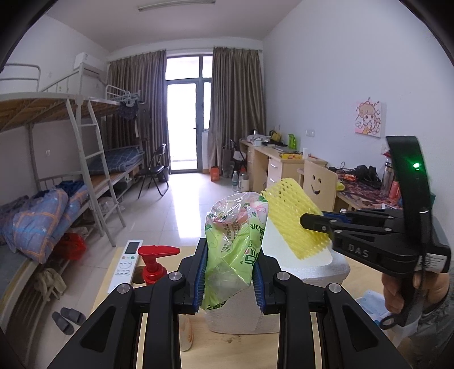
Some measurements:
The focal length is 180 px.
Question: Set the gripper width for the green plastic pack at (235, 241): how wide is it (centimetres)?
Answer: About 3.1 cm

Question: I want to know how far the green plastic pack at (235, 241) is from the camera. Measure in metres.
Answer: About 0.098 m

